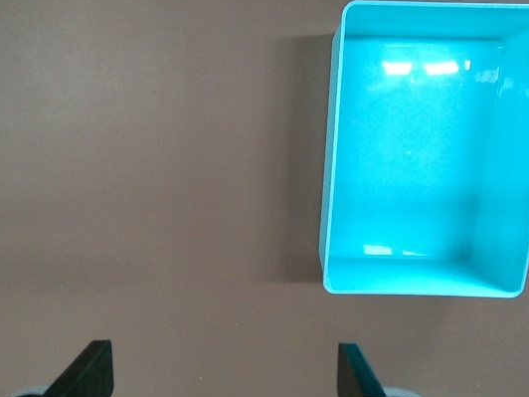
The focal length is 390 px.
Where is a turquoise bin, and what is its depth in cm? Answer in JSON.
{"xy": [446, 90], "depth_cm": 49.9}
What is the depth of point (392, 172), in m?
0.53
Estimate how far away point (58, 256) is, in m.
0.56
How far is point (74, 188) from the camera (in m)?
0.54
